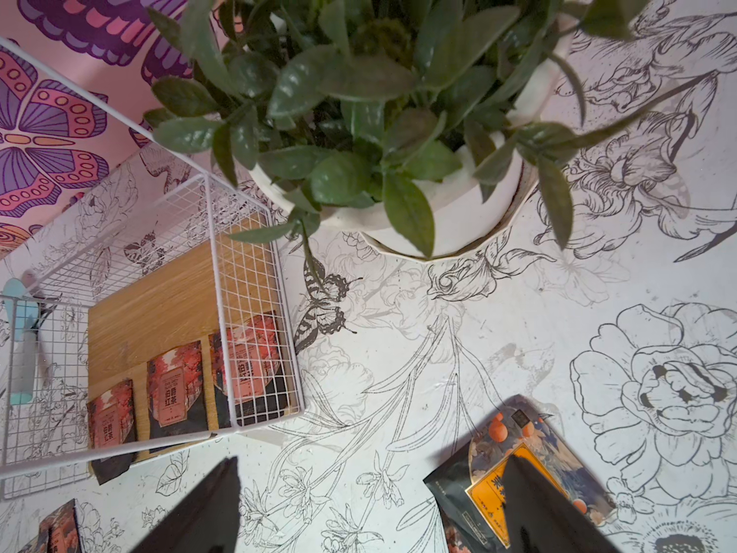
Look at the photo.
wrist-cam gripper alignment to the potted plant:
Right: 0 millimeters, then up: 89 millimeters.
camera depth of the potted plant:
98 millimeters.
